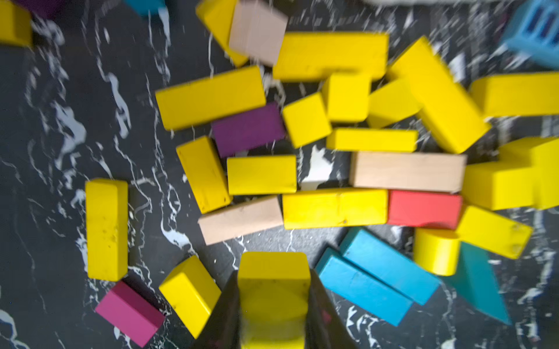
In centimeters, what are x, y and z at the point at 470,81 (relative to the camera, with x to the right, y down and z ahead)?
(17.1, -7.2, 16.9)

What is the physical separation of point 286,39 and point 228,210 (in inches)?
5.55

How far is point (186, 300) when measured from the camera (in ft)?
0.562

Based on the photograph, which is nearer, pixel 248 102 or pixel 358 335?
pixel 248 102

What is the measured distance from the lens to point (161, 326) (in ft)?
0.685

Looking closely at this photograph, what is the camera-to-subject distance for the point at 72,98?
179 millimetres

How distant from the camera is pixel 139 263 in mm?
200

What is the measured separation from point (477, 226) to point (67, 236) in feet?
1.270

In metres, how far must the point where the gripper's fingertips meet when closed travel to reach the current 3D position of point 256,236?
0.100

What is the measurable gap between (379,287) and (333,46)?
200 millimetres

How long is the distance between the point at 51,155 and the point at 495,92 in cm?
39.5

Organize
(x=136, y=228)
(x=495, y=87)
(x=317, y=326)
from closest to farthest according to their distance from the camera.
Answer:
1. (x=317, y=326)
2. (x=495, y=87)
3. (x=136, y=228)

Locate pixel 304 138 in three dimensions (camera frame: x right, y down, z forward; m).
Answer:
(0.024, -0.023, 0.150)

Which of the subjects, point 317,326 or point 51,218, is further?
point 51,218

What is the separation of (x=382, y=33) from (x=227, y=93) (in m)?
0.130

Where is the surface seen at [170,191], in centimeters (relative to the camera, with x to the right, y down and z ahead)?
(-10.0, 2.0, 18.9)

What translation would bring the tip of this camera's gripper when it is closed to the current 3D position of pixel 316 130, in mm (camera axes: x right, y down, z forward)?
(32, -78, 53)

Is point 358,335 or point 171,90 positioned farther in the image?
point 358,335

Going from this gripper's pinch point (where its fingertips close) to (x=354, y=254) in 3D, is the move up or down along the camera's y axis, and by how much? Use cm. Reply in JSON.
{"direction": "down", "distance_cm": 2.0}

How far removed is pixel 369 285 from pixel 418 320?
7.8 cm

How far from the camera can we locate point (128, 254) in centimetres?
20.0

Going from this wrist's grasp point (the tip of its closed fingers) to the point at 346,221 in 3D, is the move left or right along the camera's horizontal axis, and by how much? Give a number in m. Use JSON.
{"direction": "right", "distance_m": 0.064}

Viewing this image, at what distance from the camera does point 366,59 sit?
0.507 feet

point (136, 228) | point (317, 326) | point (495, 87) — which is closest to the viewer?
point (317, 326)

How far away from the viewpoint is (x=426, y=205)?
0.551 feet

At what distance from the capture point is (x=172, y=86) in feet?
0.576

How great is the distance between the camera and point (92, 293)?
0.206 m
